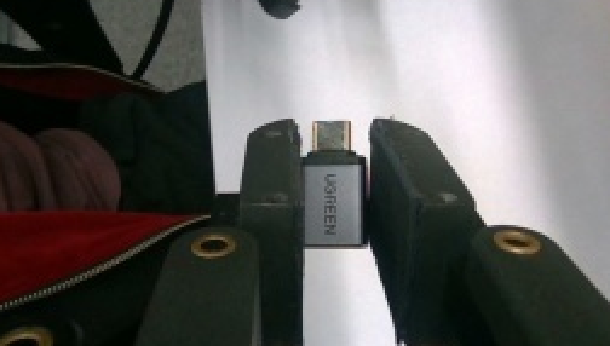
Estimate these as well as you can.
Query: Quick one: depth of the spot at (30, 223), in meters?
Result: 0.299 meters.
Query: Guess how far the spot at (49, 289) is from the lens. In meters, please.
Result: 0.286 meters.
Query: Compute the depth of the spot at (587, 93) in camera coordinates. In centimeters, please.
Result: 30.7 centimeters.
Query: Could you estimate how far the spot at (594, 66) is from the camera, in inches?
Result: 12.2 inches.
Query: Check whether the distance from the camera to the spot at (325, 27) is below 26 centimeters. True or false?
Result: False.
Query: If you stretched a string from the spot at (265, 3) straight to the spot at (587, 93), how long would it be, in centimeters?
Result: 19.2 centimeters.
